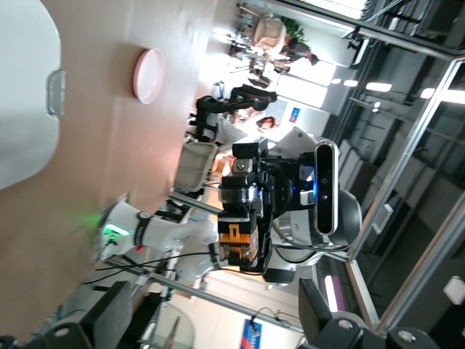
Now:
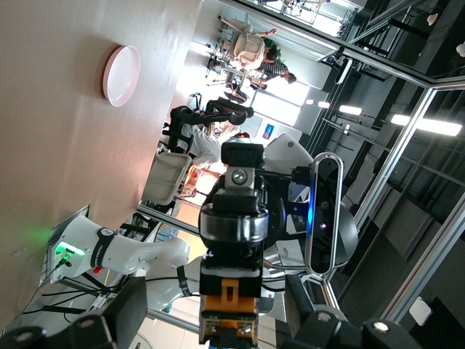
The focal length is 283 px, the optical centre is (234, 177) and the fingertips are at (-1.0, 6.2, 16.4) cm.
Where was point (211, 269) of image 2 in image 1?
[222, 218]
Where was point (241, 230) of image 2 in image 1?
[240, 196]
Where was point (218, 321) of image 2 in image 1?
[229, 248]
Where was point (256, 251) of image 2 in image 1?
[250, 208]
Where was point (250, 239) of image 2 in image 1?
[246, 201]
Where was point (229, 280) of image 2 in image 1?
[233, 224]
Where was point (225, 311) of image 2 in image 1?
[232, 242]
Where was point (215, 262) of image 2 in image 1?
[225, 214]
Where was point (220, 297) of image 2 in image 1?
[229, 234]
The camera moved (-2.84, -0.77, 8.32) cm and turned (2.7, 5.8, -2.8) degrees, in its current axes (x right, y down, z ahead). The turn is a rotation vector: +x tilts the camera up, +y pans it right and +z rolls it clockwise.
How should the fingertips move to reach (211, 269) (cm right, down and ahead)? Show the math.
Same point in image 1: (222, 218)
Lens distortion: small
With the camera's turn undone = (222, 218) rotated by (-2.7, -5.8, 2.8) degrees = (191, 231)
Shift in y = 231 - 269 = -38 px
Pixels from centre = 231 - 177 = 54 px
Depth = (focal length * move down - pixels from centre * move ahead) / shift = (283 * (-0.77) - 54 * 8.32) / (-38) = (-217.91 - 449.28) / (-38) = -667.19 / (-38) = 17.6 cm
Right of the camera = (x - centre x) * depth / focal length = (211 - 234) * 17.6 / 283 = -1.4 cm
Down from the camera = (y - centre y) * depth / focal length = (269 - 177) * 17.6 / 283 = 5.7 cm
From the fingertips = (right, down, depth) - fingertips = (-1.4, 5.7, 17.6) - (-1.0, 6.2, 16.4) = (-0.4, -0.5, 1.2) cm
Would the fingertips close on that exact spot? maybe
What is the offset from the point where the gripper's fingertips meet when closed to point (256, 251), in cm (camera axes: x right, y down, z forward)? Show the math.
Same point in image 1: (250, 208)
Lens distortion: small
With the camera's turn undone = (250, 208) rotated by (-2.7, -5.8, 2.8) degrees = (219, 222)
Shift in x = 219 - 256 = -37 px
Pixels from centre = 219 - 234 = -15 px
Depth = (focal length * move right - pixels from centre * move ahead) / shift = (283 * (-2.84) - (-15) * 8.32) / (-37) = (-803.72 - (-124.8)) / (-37) = -678.92 / (-37) = 18.3 cm
Right of the camera = (x - centre x) * depth / focal length = (256 - 234) * 18.3 / 283 = 1.4 cm
Down from the camera = (y - centre y) * depth / focal length = (251 - 177) * 18.3 / 283 = 4.8 cm
From the fingertips = (right, down, depth) - fingertips = (1.4, 4.8, 18.3) - (-1.0, 6.2, 16.4) = (2.4, -1.4, 1.9) cm
Would the fingertips close on that exact spot? no
